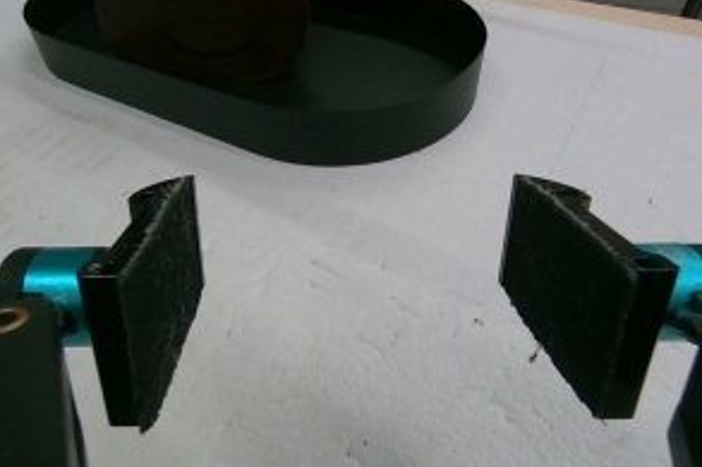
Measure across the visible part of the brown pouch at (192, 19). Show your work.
Real span ≈ 10.8 cm
Opposite edges: (99, 19), (307, 19)
Span in pixels = 307 − 99 = 208 px
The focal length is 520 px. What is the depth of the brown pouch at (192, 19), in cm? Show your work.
Distance = focal length × real span ÷ span in pixels = 520 × 10.8 ÷ 208 = 27.0 cm
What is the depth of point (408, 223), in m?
0.21
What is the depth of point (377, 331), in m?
0.18
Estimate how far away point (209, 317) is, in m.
0.18
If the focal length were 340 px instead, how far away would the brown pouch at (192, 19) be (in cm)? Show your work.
Distance = focal length × real span ÷ span in pixels = 340 × 10.8 ÷ 208 = 17.7 cm
